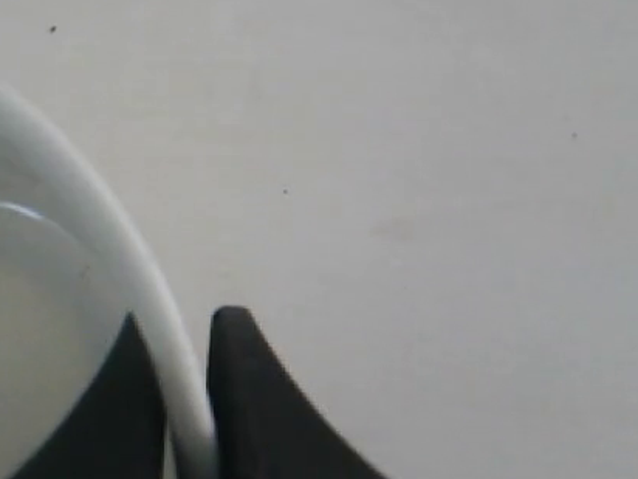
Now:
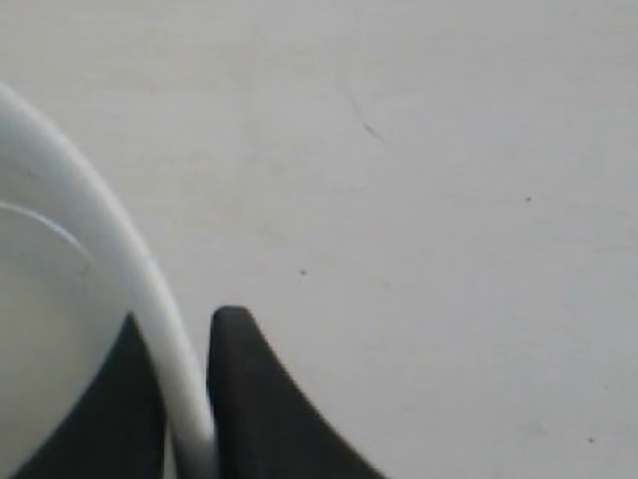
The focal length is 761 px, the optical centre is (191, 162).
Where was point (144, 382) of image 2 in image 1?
on the gripper
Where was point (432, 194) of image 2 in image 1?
out of view
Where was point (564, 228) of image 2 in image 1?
out of view
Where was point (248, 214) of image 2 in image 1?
out of view
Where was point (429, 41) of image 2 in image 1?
out of view
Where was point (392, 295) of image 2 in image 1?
out of view
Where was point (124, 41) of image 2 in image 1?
out of view
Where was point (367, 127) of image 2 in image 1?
out of view
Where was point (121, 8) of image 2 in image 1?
out of view
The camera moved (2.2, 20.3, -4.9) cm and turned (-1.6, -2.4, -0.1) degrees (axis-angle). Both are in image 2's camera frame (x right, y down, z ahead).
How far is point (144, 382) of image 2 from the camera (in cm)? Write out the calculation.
Same point in image 1: it moves with the camera, so can't triangulate
Depth by eye ≈ 9.2 cm
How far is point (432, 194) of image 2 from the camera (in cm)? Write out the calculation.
Same point in image 1: out of view, so can't triangulate
Depth by eye ≈ 22.6 cm
